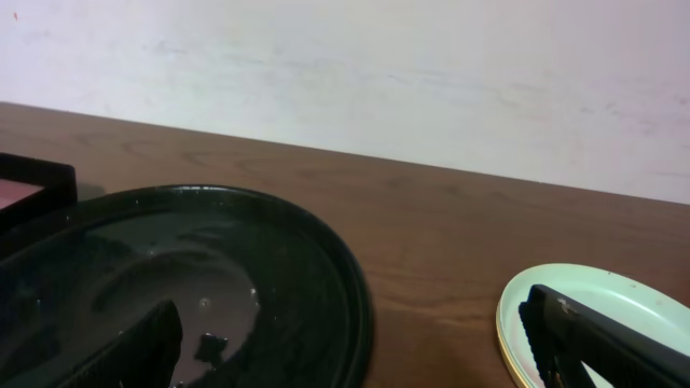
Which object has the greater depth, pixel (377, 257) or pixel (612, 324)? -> Pixel (377, 257)
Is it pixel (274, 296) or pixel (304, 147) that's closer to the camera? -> Pixel (274, 296)
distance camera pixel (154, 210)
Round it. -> 40 cm
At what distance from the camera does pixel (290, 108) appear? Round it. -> 60 cm
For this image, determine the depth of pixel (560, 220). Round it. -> 47 cm
